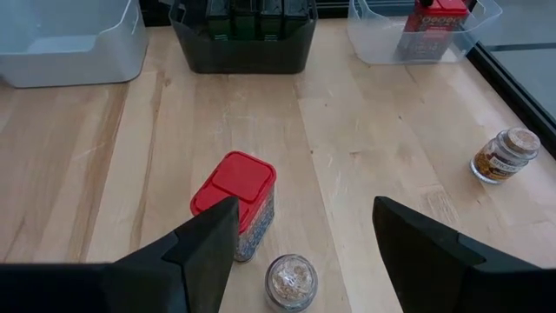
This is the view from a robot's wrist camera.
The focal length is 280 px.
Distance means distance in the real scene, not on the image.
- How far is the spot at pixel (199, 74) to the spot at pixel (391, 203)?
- Looks like 0.384 m.
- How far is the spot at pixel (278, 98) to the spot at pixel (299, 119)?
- Looks like 0.048 m.
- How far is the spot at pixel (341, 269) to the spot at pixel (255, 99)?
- Looks like 0.242 m.
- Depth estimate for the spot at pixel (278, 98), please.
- Its depth is about 0.392 m.
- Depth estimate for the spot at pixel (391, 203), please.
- I'd estimate 0.095 m.
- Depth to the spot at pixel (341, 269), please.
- Maybe 0.261 m.
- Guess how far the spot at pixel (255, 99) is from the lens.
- It's about 0.390 m away.
